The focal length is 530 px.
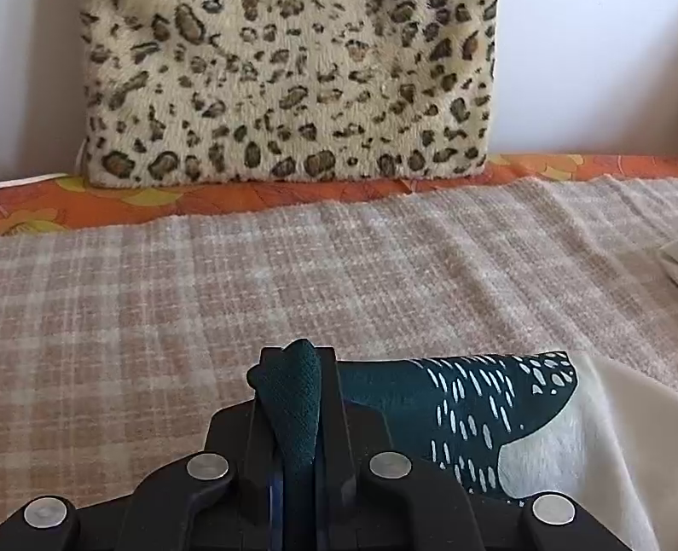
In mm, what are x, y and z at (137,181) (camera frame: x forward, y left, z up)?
(391, 160, 74)

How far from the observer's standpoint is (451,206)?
0.429 metres

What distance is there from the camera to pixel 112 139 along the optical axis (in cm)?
37.2

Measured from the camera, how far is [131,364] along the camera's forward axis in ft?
0.859

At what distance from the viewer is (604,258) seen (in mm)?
394

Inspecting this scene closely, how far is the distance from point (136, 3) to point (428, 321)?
0.311 metres

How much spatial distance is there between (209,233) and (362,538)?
30.8 centimetres

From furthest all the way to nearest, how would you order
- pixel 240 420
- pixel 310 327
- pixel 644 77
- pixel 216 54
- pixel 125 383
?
pixel 644 77
pixel 216 54
pixel 310 327
pixel 125 383
pixel 240 420

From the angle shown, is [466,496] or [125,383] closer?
[466,496]

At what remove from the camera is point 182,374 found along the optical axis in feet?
0.865

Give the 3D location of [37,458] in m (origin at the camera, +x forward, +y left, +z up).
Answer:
(0.207, 0.138, -0.090)

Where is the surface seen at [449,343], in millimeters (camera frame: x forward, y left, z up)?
(308, -66, -41)

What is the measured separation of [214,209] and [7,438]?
232mm

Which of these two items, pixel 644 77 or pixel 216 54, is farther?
pixel 644 77

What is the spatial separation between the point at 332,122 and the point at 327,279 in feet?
0.502

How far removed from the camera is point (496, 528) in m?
0.073

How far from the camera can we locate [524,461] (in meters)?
0.160

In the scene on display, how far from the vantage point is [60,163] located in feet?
1.506

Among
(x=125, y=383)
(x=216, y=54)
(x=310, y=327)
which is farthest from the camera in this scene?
(x=216, y=54)

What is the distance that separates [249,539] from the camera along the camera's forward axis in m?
0.071

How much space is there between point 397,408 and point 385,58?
1.168 feet

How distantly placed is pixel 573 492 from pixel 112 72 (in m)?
0.396

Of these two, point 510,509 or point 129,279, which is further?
point 129,279
